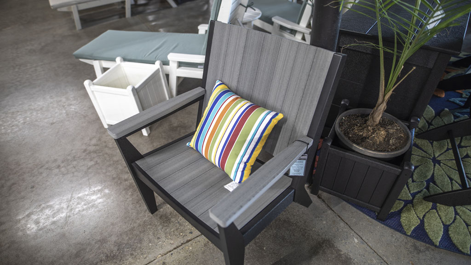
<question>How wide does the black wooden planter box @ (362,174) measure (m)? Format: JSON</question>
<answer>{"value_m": 0.416}</answer>
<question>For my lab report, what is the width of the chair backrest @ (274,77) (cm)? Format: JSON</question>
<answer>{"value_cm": 57.3}</answer>
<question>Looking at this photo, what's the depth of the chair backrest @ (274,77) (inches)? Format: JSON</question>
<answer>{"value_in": 52.2}</answer>
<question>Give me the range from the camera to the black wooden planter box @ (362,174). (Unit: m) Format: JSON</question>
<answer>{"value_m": 1.446}</answer>
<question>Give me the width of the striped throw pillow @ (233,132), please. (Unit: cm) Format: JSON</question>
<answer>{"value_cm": 35.5}</answer>
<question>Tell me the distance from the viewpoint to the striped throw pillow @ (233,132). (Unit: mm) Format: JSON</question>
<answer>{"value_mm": 1285}</answer>
